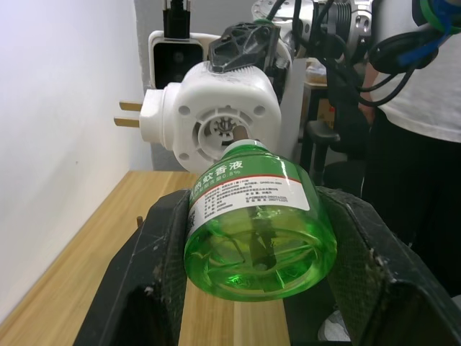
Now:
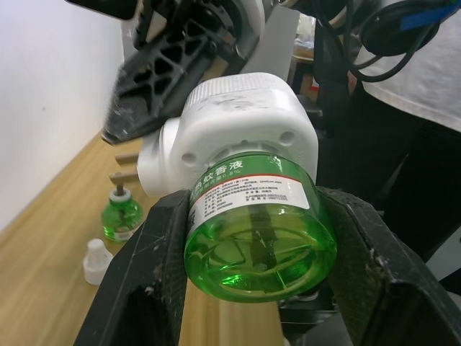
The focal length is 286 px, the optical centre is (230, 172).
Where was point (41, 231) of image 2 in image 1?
[75, 273]
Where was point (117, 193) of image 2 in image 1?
hidden
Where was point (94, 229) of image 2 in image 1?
hidden
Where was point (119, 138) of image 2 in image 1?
moved
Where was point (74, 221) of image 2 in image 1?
[104, 262]
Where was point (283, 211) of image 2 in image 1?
moved
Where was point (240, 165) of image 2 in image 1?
moved
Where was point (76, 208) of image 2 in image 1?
[106, 249]
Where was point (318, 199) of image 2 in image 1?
on the gripper
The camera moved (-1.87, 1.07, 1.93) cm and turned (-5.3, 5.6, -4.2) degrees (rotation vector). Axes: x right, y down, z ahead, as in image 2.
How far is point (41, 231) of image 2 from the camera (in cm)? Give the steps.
Same point in image 1: (75, 273)
Lens distortion: small
Corrected for the turn = (75, 273) rotated by (5.3, -5.6, 4.2) degrees = (35, 236)
Shift in x = 35 - 41 = -6 px, too small to triangulate
Estimated depth ~ 32.2 cm
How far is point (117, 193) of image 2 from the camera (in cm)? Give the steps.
Same point in image 1: hidden, so can't triangulate
Estimated depth ~ 30.2 cm
